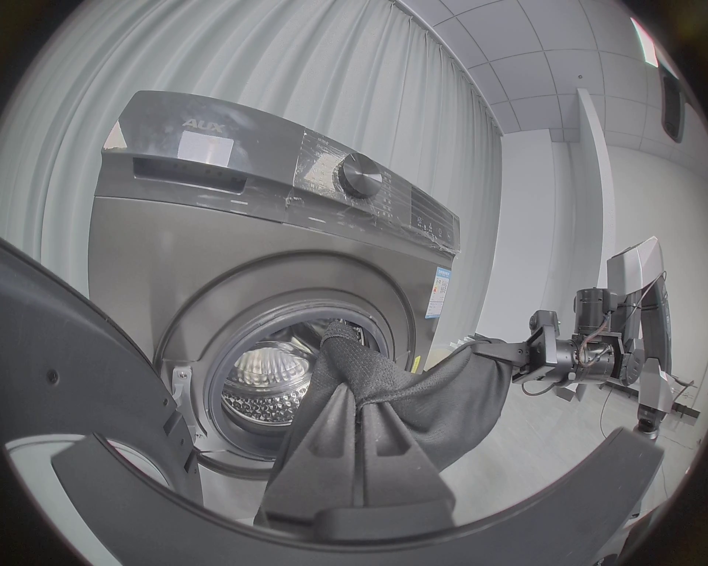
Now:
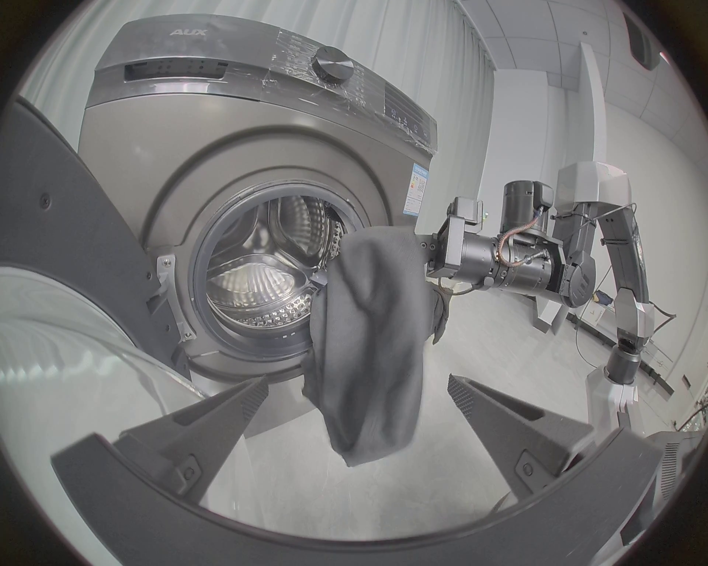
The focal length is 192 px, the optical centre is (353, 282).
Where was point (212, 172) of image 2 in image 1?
[234, 295]
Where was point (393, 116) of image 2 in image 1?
[419, 225]
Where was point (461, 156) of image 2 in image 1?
[475, 229]
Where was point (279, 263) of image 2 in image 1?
[295, 349]
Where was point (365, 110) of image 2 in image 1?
[392, 224]
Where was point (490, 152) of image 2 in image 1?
[502, 220]
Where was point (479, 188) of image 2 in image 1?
[494, 257]
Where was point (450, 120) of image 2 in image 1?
[463, 196]
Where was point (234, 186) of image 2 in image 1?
[256, 309]
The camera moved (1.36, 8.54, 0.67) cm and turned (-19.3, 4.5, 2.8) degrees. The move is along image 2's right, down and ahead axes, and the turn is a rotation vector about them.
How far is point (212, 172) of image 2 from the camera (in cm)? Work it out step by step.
Match in image 1: (234, 295)
Lens distortion: too large to triangulate
Estimated depth ~ 17.1 cm
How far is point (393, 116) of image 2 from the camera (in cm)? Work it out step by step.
Match in image 1: (419, 225)
Lens distortion: too large to triangulate
Estimated depth ~ 26.0 cm
